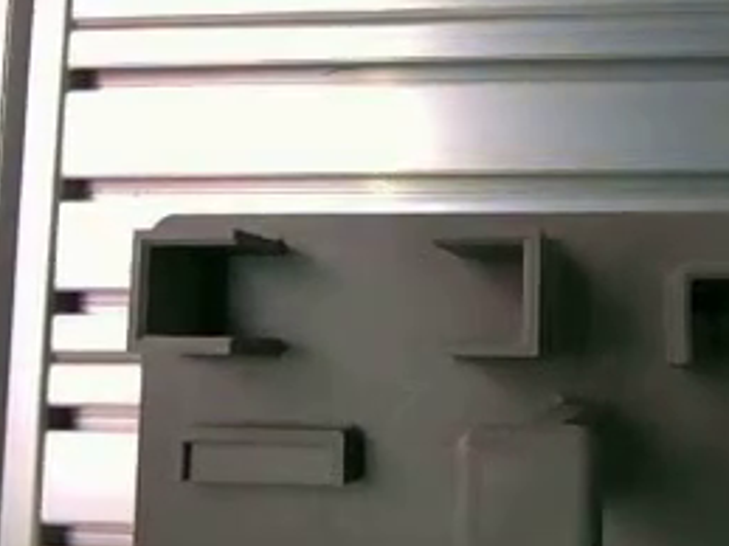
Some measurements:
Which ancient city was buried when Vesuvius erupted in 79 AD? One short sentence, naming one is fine Pompeii was buried by the eruption of Vesuvius in 79 AD.
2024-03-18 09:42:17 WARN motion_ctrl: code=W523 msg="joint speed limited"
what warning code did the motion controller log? The motion controller logged warning code W523.
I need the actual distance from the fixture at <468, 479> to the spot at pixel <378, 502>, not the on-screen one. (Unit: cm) 15.0 cm.
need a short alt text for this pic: Grey fixture plate on a slotted metal surface
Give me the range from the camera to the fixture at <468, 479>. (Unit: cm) 22.3 cm.
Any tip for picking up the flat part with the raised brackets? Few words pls Grip the plate edge, avoid the thin bracket walls
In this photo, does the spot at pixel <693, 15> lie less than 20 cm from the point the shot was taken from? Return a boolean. False
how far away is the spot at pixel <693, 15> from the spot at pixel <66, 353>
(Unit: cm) 24.4 cm.
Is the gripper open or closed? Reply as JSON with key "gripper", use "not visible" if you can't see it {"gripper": "not visible"}
